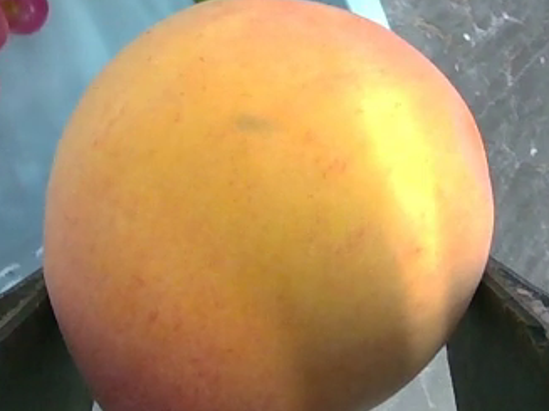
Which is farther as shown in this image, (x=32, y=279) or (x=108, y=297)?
(x=32, y=279)

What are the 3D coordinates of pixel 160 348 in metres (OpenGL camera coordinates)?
(-0.016, -0.020, -0.093)

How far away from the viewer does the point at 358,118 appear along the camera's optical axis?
9.2cm

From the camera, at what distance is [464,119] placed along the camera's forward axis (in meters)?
0.103

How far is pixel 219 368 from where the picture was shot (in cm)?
9.3

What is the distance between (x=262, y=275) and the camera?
9.1 centimetres

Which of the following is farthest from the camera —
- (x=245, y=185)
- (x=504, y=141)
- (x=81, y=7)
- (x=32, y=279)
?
(x=504, y=141)

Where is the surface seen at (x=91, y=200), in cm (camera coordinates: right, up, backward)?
(-2.6, 0.1, -9.5)

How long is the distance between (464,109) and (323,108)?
28 mm

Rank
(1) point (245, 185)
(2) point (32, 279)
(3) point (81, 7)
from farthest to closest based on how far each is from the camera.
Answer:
1. (3) point (81, 7)
2. (2) point (32, 279)
3. (1) point (245, 185)

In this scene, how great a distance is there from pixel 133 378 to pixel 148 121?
0.121 feet

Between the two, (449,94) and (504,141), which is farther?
(504,141)

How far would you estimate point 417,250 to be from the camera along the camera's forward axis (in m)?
0.095

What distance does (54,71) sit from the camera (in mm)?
233

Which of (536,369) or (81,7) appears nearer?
(536,369)

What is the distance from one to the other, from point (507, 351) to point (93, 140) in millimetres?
71

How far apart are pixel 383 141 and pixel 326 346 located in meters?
0.030

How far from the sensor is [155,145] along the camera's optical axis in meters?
0.092

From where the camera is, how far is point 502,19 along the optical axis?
32.3cm

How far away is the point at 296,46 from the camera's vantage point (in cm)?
9.5

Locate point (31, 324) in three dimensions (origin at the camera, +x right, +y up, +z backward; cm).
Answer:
(-3.7, -1.8, -10.0)

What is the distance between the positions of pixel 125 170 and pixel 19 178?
15.9 cm

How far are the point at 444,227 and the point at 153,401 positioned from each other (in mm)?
49
